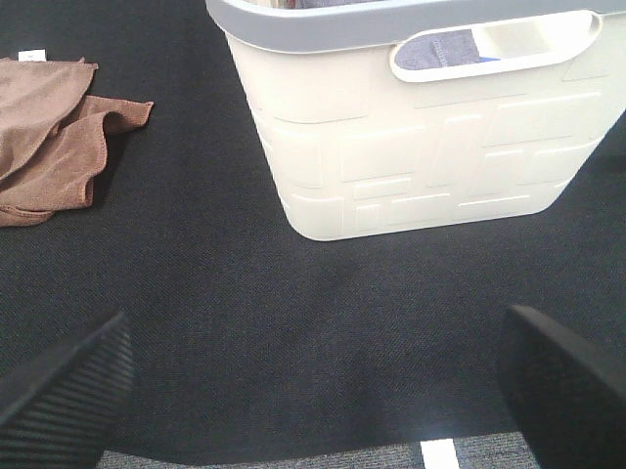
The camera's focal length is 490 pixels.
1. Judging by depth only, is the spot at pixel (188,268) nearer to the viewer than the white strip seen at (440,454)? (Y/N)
N
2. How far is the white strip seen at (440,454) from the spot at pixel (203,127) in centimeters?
33.0 cm
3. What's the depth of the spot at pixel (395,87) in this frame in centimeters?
23.5 cm
